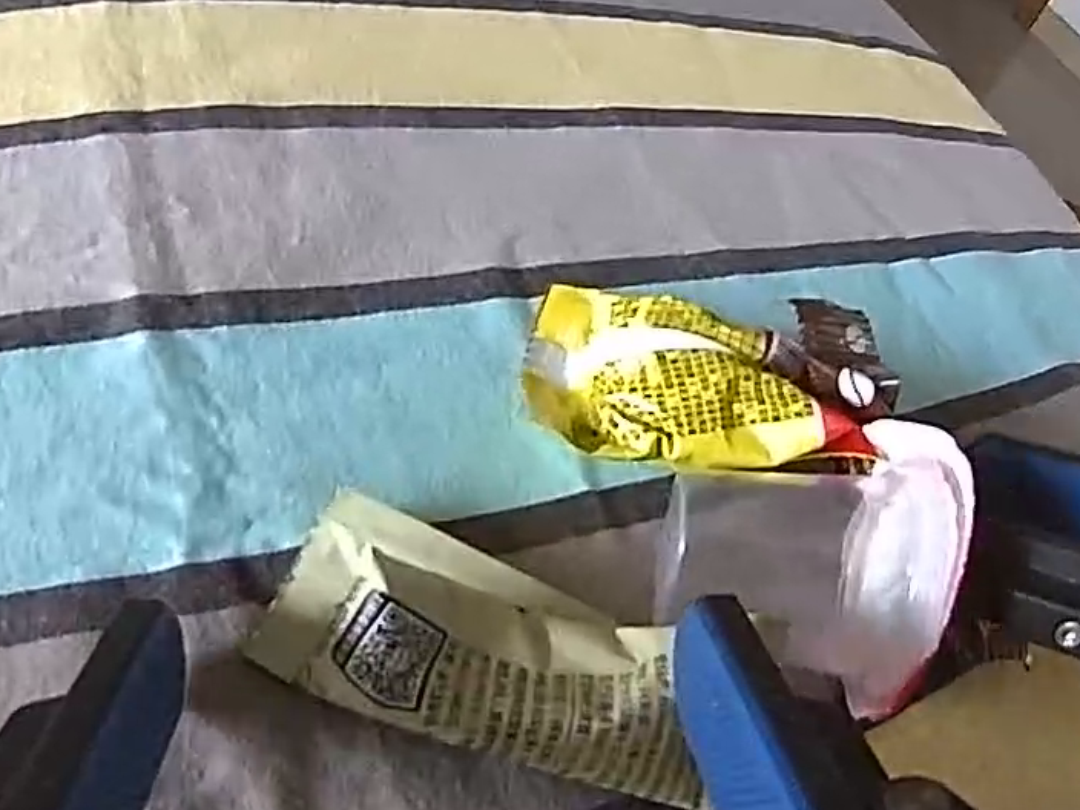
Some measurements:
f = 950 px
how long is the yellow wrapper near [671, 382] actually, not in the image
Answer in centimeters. 5.3
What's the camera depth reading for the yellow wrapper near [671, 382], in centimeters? 15.4
